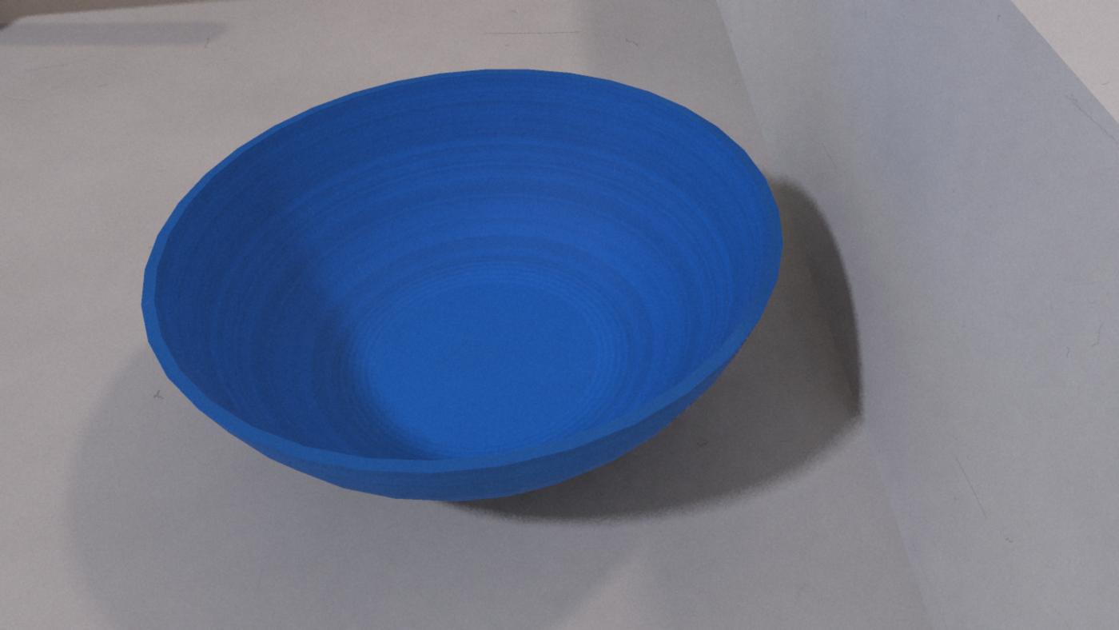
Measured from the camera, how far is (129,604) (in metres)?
0.221

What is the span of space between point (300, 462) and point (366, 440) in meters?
0.059

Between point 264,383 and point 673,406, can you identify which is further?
point 264,383

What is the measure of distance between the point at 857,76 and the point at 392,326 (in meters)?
0.146

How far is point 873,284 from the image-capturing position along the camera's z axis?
0.764ft

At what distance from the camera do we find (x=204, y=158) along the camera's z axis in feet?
1.187

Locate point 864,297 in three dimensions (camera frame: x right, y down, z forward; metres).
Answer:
(0.078, -0.005, 0.241)

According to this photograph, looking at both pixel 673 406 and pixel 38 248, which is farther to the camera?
pixel 38 248

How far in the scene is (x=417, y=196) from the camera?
299 mm

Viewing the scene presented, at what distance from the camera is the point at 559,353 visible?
0.268 meters

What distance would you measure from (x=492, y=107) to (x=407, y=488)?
5.78 inches

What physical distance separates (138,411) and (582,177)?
147mm

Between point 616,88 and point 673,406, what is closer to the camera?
point 673,406

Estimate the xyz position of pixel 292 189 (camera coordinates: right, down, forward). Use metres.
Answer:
(-0.079, -0.037, 0.279)

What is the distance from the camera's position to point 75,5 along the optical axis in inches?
18.61

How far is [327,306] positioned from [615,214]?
0.091 metres

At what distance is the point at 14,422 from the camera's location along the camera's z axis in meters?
0.266

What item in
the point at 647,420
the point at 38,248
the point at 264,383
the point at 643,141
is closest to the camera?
the point at 647,420

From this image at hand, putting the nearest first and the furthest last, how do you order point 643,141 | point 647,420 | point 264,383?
point 647,420, point 264,383, point 643,141

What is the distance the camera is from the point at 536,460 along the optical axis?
181 mm

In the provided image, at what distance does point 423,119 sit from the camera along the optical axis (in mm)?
295

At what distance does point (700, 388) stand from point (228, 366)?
0.119 meters

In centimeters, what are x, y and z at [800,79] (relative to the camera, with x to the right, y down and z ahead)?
(7.5, -7.3, 29.2)
